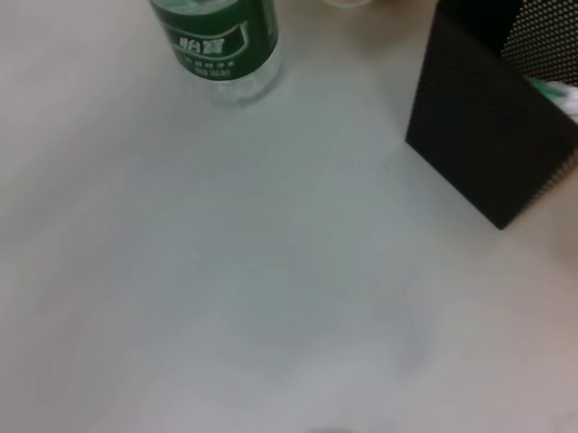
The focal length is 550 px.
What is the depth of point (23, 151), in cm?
32.6
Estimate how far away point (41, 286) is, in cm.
29.8
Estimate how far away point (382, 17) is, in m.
0.332
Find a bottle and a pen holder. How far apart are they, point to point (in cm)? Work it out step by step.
Bottle: pixel (217, 40), depth ≈ 26.3 cm
Pen holder: pixel (498, 117), depth ≈ 21.7 cm
Gap in the image plane ≈ 12.6 cm
Depth gap = 26.3 - 21.7 = 4.6 cm
Straight-line distance = √(gap in the image plane² + depth gap²) = √(12.6² + 4.6²) = 13.4 cm
